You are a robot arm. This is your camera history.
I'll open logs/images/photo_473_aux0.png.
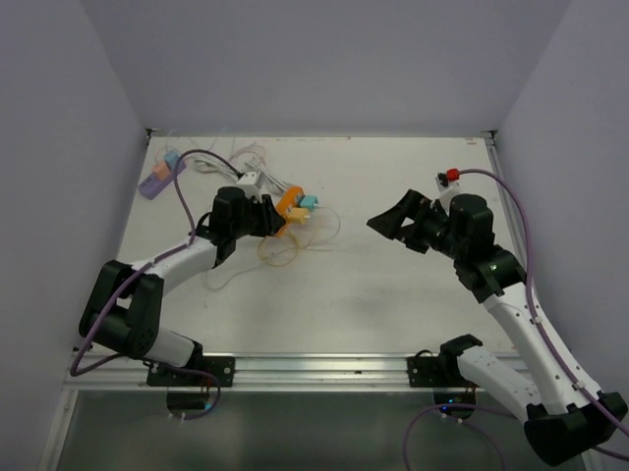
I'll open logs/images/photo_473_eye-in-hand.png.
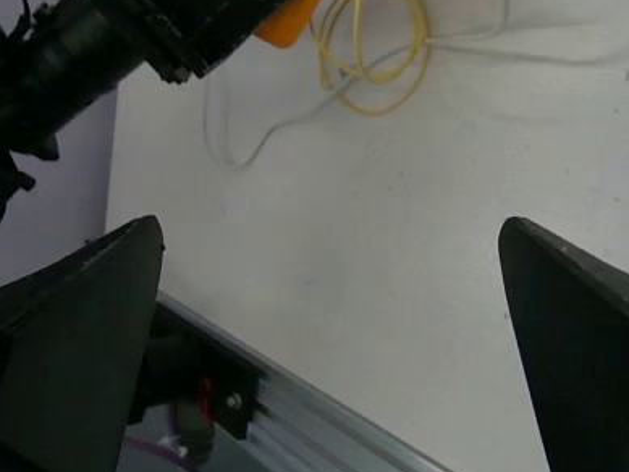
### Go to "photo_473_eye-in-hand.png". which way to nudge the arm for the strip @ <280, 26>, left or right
left

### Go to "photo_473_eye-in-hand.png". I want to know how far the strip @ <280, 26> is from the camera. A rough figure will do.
404mm

